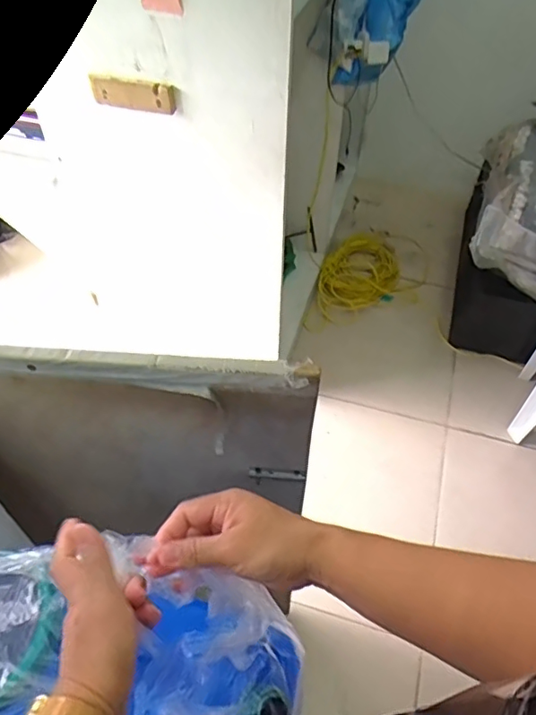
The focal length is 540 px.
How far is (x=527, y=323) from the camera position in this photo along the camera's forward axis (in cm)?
165.3

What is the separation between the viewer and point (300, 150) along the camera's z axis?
1.655m

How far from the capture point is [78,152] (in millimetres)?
1165

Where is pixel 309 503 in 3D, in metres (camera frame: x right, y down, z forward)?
(0.108, 0.381, 1.414)

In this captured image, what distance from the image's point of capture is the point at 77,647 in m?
0.339

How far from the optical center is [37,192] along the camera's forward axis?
128.6cm

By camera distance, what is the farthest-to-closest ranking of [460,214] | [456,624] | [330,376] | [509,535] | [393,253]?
[460,214] → [393,253] → [330,376] → [509,535] → [456,624]

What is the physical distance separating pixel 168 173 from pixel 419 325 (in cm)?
105.6

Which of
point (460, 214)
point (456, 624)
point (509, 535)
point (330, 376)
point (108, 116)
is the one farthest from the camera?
point (460, 214)

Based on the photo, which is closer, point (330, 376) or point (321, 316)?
point (330, 376)

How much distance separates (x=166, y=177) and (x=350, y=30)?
59.9 centimetres

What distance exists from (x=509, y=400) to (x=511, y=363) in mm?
143

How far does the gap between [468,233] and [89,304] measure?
1275 mm

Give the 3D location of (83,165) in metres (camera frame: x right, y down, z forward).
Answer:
(-0.401, -0.419, 1.186)

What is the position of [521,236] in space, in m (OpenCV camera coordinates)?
(0.670, -0.321, 1.440)

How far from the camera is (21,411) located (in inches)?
25.89

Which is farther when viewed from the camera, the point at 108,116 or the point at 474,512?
the point at 474,512

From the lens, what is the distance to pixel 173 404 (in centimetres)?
61.0

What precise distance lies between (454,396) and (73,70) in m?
1.327

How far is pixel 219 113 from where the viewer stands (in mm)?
990

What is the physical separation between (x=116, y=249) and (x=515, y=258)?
1073mm

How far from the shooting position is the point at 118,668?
34.0cm

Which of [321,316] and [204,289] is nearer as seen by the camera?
[204,289]
